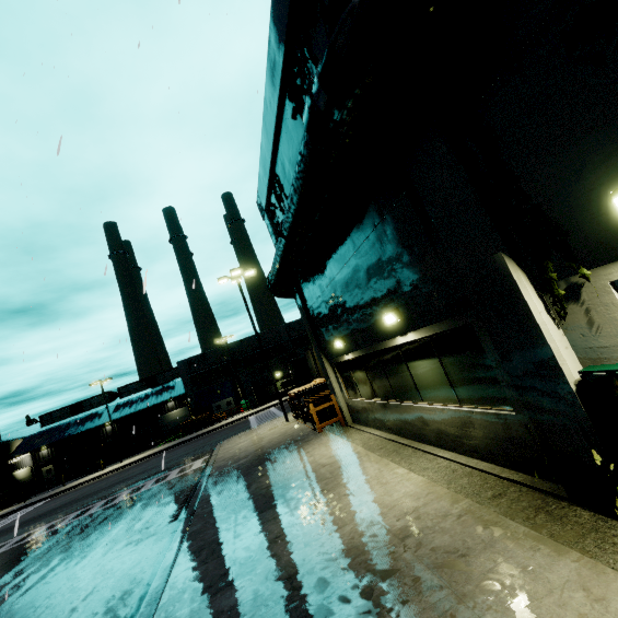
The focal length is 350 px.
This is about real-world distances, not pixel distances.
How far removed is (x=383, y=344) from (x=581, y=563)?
19.1 feet

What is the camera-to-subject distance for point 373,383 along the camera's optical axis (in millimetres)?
11173

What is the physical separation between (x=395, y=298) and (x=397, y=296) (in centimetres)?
11

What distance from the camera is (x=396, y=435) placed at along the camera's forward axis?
10.5 m

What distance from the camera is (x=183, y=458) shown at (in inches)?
1006

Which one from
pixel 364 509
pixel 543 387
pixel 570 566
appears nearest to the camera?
pixel 570 566

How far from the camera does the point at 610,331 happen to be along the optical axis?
12.3 feet

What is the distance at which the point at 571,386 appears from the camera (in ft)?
13.7

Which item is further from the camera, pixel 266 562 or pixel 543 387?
pixel 266 562

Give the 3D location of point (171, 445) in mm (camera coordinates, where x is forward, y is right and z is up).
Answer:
(37950, -14871, -14636)

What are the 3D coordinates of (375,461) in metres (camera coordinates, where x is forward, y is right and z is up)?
(8.77, 1.61, -3.69)

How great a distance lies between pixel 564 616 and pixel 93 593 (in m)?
9.42

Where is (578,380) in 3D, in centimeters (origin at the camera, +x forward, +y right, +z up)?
(415, 308, -81)

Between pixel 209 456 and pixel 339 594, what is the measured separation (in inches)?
735

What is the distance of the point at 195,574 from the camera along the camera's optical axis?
6480 mm

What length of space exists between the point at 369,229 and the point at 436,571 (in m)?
6.00

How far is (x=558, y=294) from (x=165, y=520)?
1287cm

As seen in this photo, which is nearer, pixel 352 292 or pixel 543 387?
pixel 543 387

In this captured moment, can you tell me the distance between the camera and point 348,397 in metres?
14.2

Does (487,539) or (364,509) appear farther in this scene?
(364,509)

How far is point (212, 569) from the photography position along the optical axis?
6432 mm

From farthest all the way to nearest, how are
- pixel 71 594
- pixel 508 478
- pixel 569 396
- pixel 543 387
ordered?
pixel 71 594 → pixel 508 478 → pixel 543 387 → pixel 569 396

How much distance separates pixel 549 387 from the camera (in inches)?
176
